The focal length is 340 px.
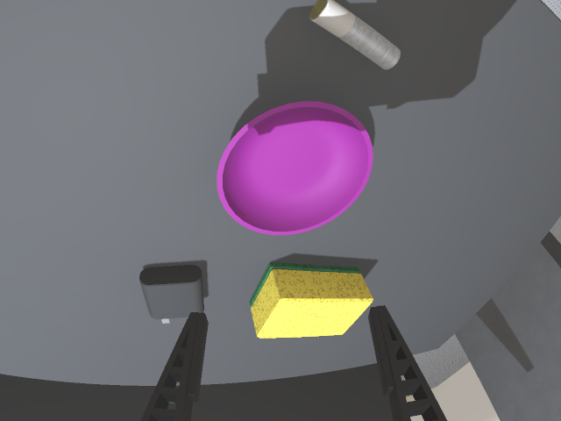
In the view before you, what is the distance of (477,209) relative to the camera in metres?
0.287

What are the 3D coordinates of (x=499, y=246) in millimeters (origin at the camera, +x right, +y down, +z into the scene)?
(261, 43, 352)

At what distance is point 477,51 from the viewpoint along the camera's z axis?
0.177 m

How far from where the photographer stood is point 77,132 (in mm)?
157

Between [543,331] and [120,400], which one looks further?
[543,331]

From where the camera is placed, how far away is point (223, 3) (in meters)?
0.136

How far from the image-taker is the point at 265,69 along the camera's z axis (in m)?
0.162

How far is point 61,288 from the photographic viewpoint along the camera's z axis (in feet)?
0.747

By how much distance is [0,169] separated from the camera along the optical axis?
0.154 m

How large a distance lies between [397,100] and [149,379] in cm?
39.3

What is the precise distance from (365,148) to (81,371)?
38.0 centimetres

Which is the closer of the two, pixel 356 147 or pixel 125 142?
pixel 125 142

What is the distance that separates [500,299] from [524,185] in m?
1.047

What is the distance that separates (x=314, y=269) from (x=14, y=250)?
23.1cm

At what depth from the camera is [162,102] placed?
0.160 meters

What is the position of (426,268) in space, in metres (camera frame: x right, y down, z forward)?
(0.152, 0.061, 0.332)

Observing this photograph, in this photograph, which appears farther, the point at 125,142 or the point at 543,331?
the point at 543,331
